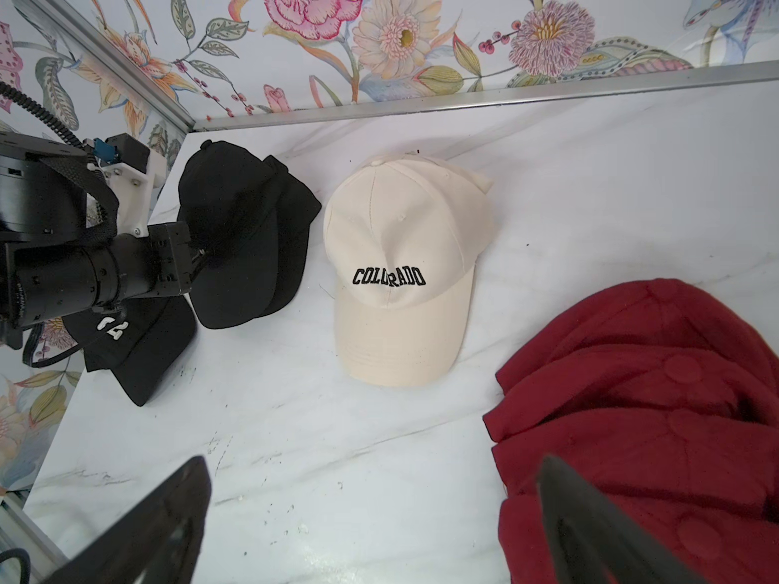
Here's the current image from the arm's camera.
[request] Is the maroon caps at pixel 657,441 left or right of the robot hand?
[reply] right
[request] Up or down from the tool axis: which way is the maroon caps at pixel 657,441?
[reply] down
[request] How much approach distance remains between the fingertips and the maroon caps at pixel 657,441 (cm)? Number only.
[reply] 7.1
